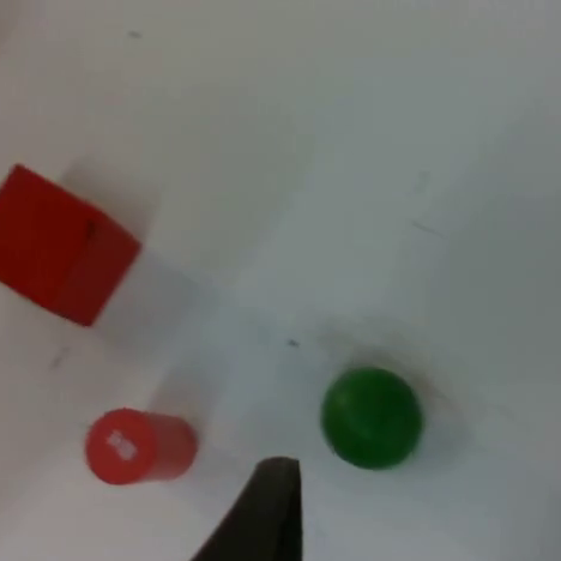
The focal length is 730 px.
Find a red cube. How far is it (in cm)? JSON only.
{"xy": [48, 245], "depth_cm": 31.7}
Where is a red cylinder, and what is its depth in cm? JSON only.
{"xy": [133, 446], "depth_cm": 28.4}
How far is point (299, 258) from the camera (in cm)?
36.2
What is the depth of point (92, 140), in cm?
38.4
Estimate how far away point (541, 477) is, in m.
0.33
